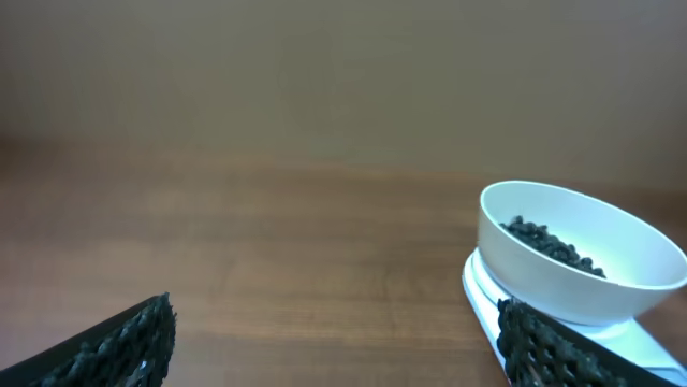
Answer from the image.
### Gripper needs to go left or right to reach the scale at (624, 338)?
Right.

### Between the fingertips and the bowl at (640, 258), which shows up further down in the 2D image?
The fingertips.

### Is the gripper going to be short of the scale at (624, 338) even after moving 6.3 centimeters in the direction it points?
Yes.

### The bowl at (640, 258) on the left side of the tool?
No.

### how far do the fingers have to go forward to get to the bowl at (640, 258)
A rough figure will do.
Roughly 0.20 meters.

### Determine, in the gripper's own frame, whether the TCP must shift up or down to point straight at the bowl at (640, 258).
Down.

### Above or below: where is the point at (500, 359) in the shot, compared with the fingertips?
Below.

